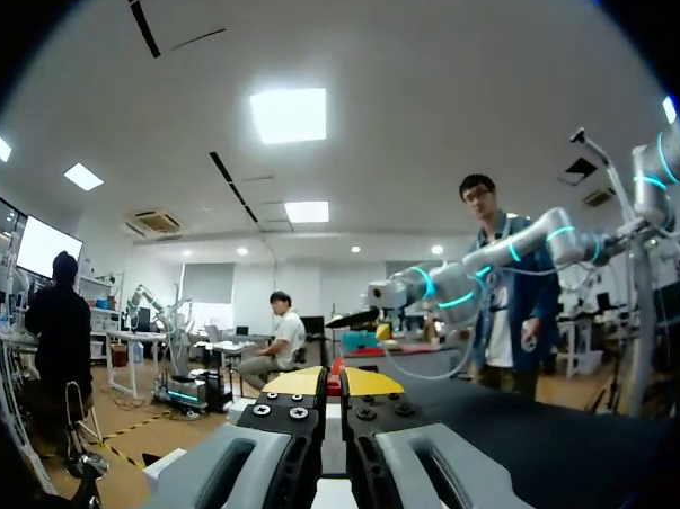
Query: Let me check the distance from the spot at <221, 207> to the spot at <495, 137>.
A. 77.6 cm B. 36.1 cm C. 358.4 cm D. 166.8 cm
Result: C. 358.4 cm
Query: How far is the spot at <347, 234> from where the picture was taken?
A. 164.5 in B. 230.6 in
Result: A. 164.5 in
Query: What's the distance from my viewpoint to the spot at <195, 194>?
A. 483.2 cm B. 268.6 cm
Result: B. 268.6 cm
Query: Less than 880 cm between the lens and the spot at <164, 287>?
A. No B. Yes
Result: B. Yes
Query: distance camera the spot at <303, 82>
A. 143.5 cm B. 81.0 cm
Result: A. 143.5 cm
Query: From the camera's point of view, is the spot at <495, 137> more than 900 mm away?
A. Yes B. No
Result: A. Yes
